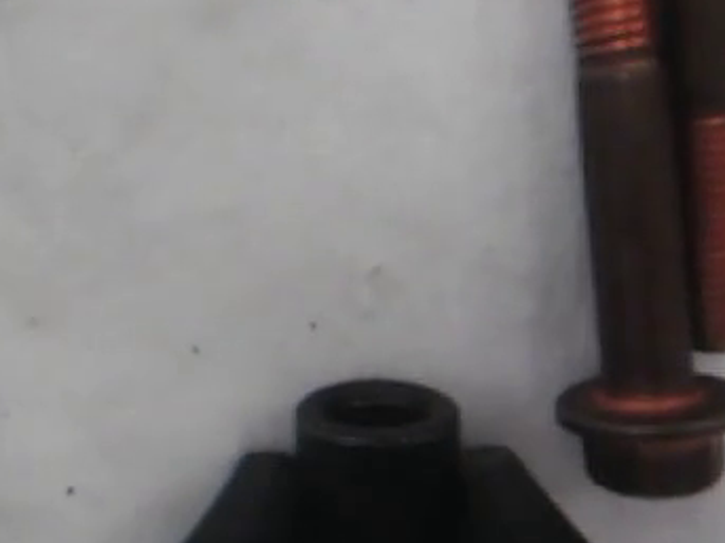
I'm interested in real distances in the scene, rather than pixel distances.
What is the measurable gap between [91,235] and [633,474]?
0.06 metres

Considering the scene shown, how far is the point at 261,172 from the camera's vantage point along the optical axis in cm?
11.3

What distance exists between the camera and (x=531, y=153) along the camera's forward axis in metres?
0.12

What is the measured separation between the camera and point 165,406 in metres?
0.12

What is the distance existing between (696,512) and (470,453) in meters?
0.03

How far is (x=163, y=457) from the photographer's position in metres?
0.12

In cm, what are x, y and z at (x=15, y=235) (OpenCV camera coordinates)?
(-3.7, -0.4, 11.1)

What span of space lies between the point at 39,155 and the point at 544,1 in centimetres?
5.7

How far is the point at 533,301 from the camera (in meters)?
0.12

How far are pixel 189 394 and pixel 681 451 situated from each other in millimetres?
54

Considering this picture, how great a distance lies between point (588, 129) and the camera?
108 millimetres

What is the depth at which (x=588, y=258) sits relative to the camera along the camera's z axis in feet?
0.39

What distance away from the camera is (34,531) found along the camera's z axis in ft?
0.39

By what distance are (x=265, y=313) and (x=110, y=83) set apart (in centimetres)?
3.0

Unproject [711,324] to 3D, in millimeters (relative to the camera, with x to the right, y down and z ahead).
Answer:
(38, 6, 114)

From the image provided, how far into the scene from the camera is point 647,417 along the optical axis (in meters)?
0.11

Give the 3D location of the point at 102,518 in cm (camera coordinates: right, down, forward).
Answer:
(-3.0, 2.8, 12.0)

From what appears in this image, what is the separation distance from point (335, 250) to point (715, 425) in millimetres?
44
